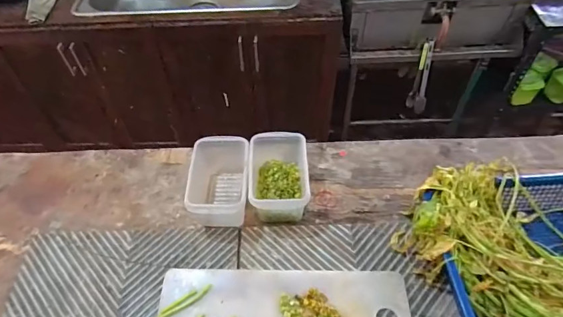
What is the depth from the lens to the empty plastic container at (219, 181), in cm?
73.9
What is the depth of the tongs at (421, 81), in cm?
140.0
